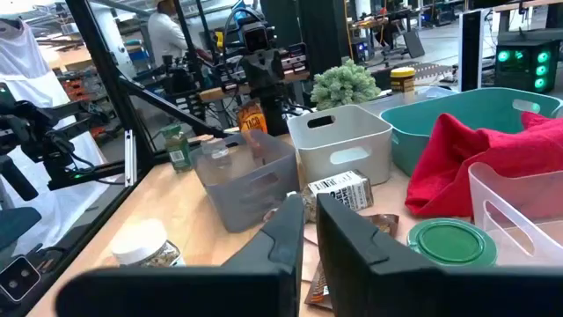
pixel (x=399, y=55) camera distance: 365.6cm
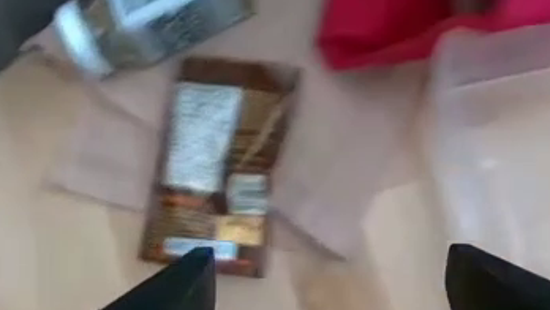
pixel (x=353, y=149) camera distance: 29.5cm
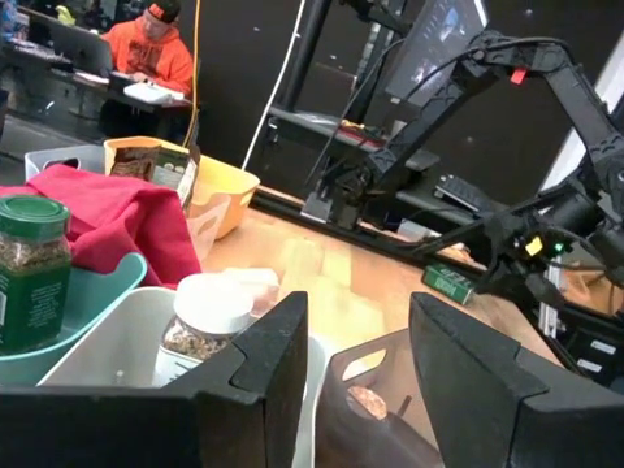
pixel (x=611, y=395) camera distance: 5.8cm
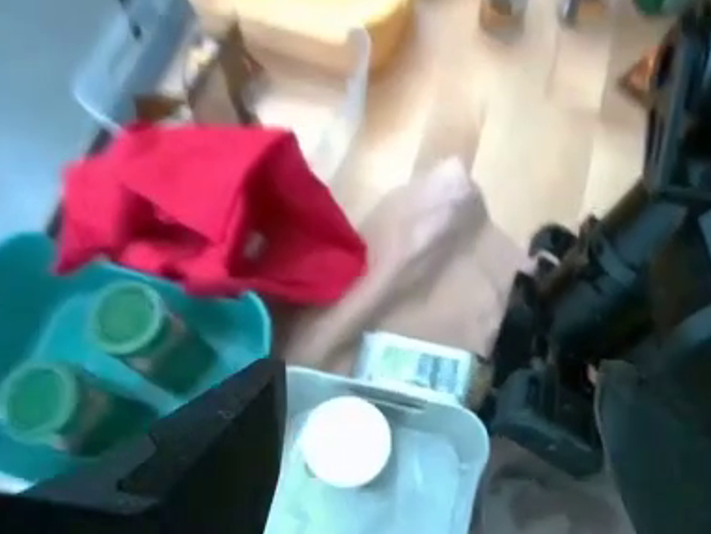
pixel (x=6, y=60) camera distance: 168.8cm
